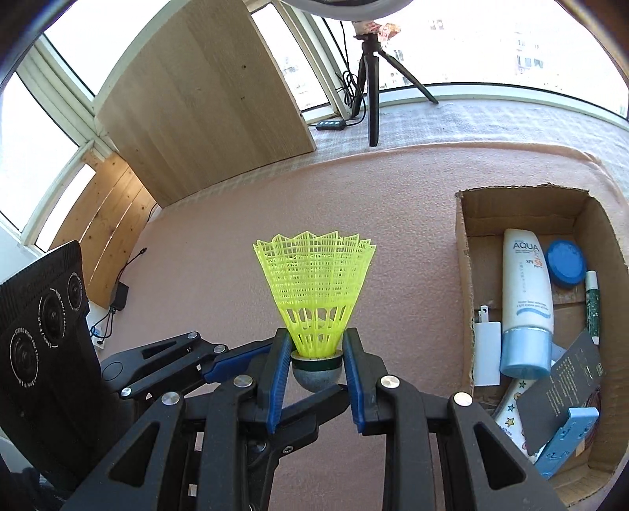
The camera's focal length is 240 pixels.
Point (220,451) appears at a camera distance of 46 mm.
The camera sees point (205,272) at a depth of 371 mm.
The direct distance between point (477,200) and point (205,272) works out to 383 mm.
